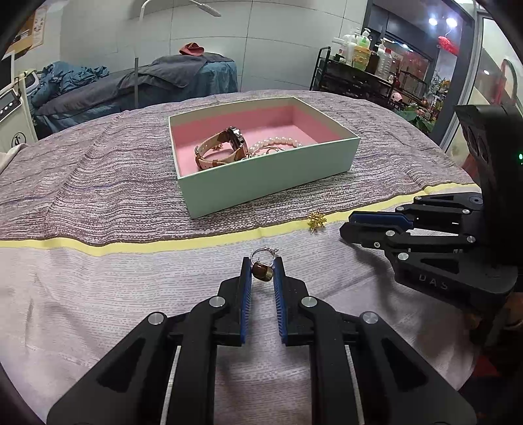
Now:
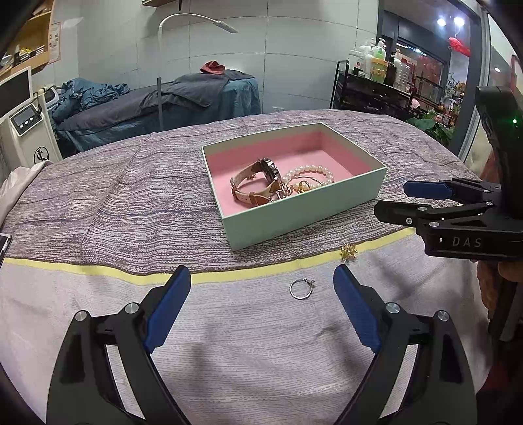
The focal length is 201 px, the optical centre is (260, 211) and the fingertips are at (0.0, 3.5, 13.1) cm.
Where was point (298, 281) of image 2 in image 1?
[260, 250]
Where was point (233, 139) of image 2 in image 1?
[199, 109]
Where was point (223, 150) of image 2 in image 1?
[190, 121]
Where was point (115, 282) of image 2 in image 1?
[72, 254]
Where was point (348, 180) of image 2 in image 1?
[316, 147]
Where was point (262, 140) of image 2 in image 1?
[231, 112]
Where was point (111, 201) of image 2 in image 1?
[78, 175]
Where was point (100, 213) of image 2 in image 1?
[66, 187]
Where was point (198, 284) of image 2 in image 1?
[153, 253]
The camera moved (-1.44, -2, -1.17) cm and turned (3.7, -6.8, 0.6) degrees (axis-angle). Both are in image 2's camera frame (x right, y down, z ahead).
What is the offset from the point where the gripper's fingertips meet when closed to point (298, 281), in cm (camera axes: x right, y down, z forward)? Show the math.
In image 1: (260, 250)
Lens distortion: too large to triangulate
Estimated depth ≈ 16.6 cm
Right of the camera ≈ 3.3 cm
Down from the camera ≈ 6.1 cm
From the fingertips = (right, down, depth) - fingertips = (3.3, 6.1, 16.6) - (0.0, 3.5, 13.1) = (3.3, 2.6, 3.5) cm
Between the fingers? no
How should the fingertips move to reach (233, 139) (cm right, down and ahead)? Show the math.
In image 1: (199, 109)
Lens distortion: too large to triangulate
Estimated depth ≈ 26.7 cm
Right of the camera ≈ -3.9 cm
Down from the camera ≈ -10.1 cm
From the fingertips = (right, down, depth) - fingertips = (-3.9, -10.1, 26.7) - (0.0, 3.5, 13.1) = (-3.9, -13.6, 13.6) cm
Between the fingers? no
